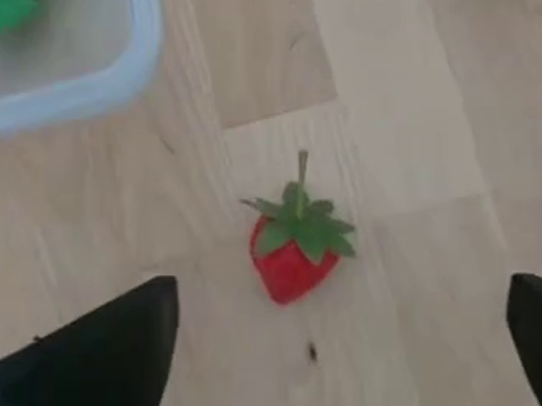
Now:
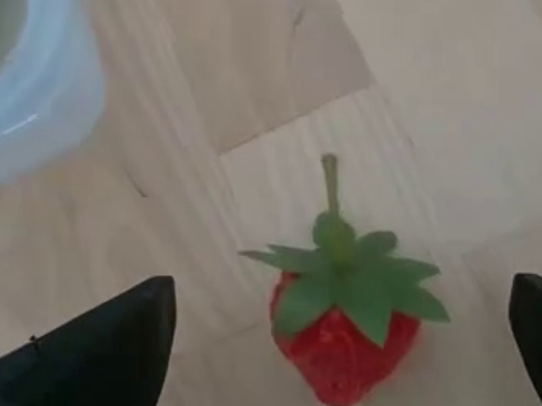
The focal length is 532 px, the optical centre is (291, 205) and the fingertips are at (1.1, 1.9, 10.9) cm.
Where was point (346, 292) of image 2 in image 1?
[300, 233]
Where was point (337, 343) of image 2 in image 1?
[289, 264]
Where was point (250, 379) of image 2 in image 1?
[226, 278]
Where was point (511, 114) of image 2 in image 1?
[419, 138]
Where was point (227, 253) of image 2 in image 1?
[221, 197]
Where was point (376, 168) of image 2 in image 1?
[329, 158]
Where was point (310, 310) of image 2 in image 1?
[277, 241]
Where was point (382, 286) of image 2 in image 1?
[322, 233]
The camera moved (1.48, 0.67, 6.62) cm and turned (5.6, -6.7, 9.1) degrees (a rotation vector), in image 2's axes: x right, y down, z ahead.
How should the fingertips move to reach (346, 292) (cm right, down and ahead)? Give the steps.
In image 1: (300, 233)
Lens distortion: small
Corrected for the turn = (300, 233) rotated by (-5.6, 6.7, -9.1) degrees = (371, 279)
Shift in x = 371 − 346 = 25 px
Pixels from centre = 371 − 291 = 80 px
Depth = (focal length × move right − pixels from centre × move ahead) / shift = (532 × 1.48 − 80 × 6.62) / 25 = (787.36 − 529.6) / 25 = 257.76 / 25 = 10.3 cm
Right of the camera = (x − centre x) × depth / focal length = (346 − 291) × 10.3 / 532 = 1.1 cm
Down from the camera = (y − centre y) × depth / focal length = (292 − 205) × 10.3 / 532 = 1.7 cm
Offset = (right, down, depth) − fingertips = (1.1, 1.7, 10.3) − (1.1, 1.9, 10.9) = (0.0, -0.2, -0.6) cm
Between the fingers? yes
